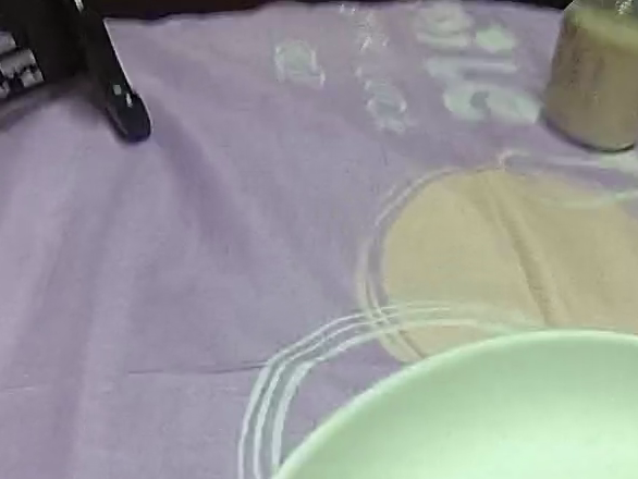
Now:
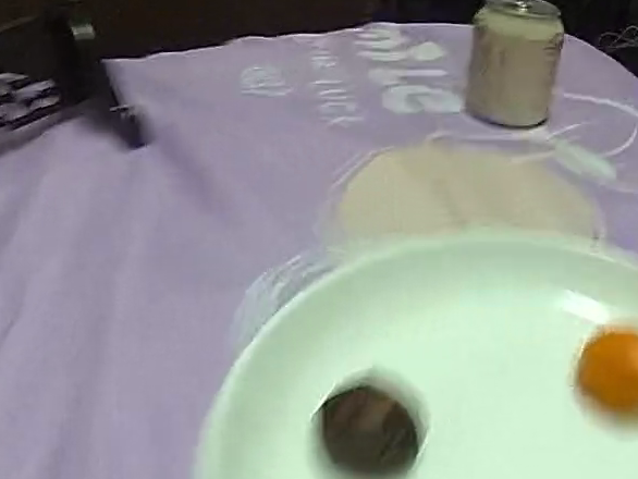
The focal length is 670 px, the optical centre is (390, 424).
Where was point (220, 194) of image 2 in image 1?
[233, 219]
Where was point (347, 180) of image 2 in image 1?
[396, 210]
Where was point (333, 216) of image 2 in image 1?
[376, 264]
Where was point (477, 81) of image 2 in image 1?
[560, 89]
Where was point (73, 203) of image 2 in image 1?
[50, 217]
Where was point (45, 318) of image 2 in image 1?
[0, 391]
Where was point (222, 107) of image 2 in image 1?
[245, 95]
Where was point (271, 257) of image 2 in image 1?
[293, 322]
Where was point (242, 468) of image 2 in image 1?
out of view
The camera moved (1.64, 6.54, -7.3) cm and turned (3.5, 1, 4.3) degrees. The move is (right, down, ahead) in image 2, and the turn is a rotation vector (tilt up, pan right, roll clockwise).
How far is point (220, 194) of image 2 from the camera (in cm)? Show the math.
In image 1: (233, 219)
Lens distortion: too large to triangulate
Depth by eye ≈ 37.1 cm
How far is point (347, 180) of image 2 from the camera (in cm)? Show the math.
In image 1: (396, 210)
Lens distortion: too large to triangulate
Depth by eye ≈ 38.7 cm
